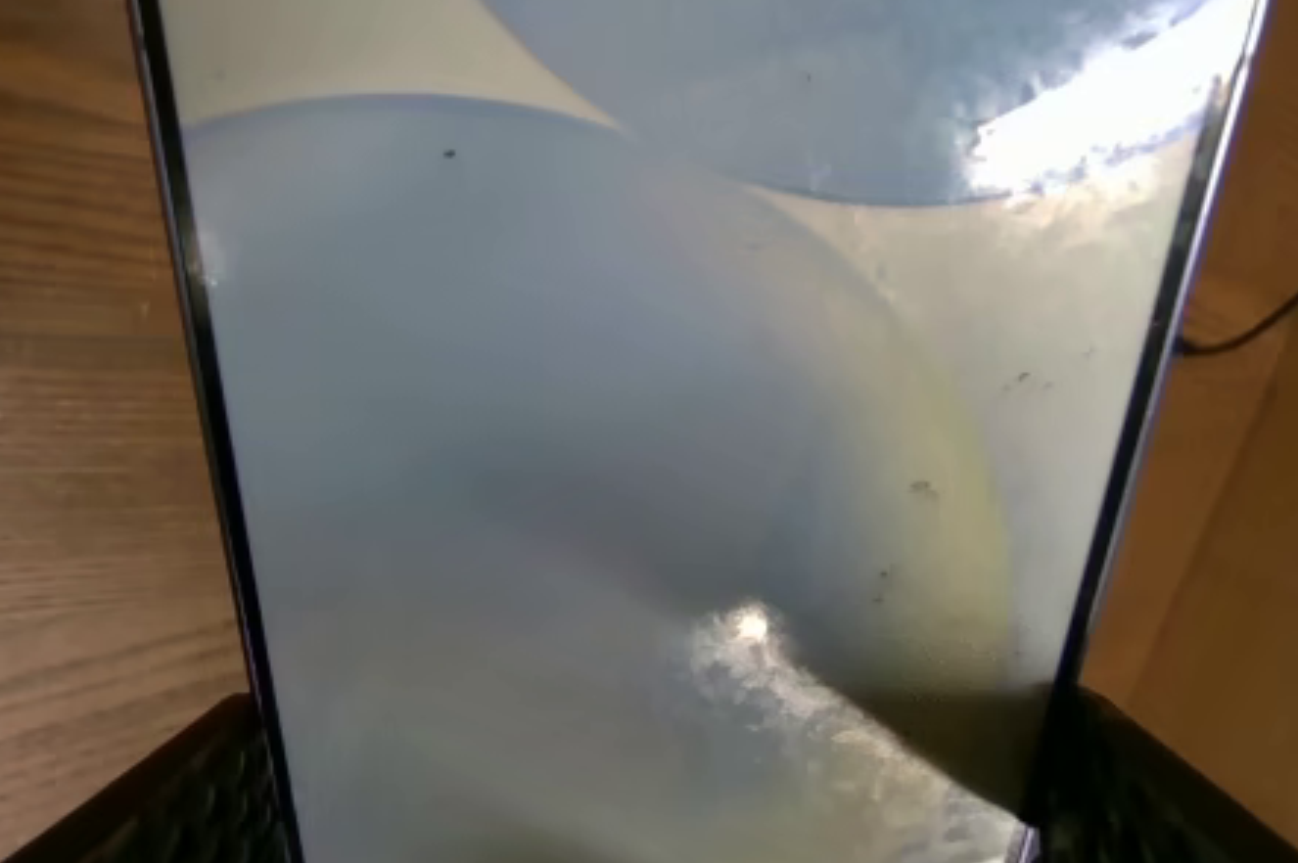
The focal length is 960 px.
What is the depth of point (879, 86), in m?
0.069
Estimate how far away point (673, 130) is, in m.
0.071
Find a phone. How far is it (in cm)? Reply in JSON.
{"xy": [688, 180], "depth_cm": 7.2}
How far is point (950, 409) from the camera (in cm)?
7.9
